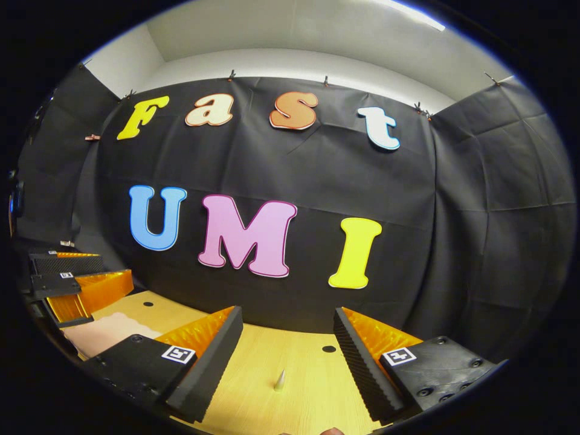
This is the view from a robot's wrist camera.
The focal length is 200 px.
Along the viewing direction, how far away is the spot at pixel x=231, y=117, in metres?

around 0.694 m

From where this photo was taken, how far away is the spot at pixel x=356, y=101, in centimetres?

around 71.9 cm

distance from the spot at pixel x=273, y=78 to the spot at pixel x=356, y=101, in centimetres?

around 41.8 cm

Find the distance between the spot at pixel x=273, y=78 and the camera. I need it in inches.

around 28.2 in

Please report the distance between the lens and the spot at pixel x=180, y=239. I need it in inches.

around 26.7 in

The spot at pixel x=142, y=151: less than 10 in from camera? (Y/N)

N

